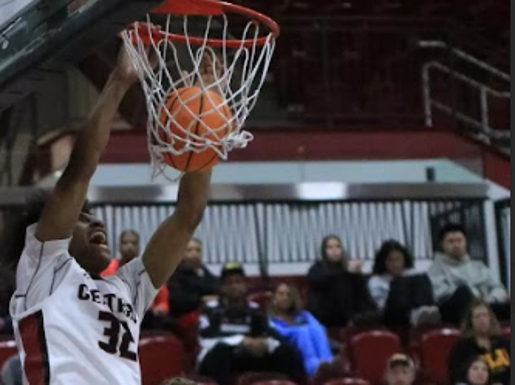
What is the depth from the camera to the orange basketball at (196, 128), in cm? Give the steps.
Opposite edges: (194, 85), (194, 172)
Real size across the line of sight ≈ 27.7 cm
Size in the image = 172 - 85 = 87 px
Focal length ≈ 2110 px
Distance from the camera = focal length × real size / size in the image = 2110 × 27.7 / 87 = 671.8 cm
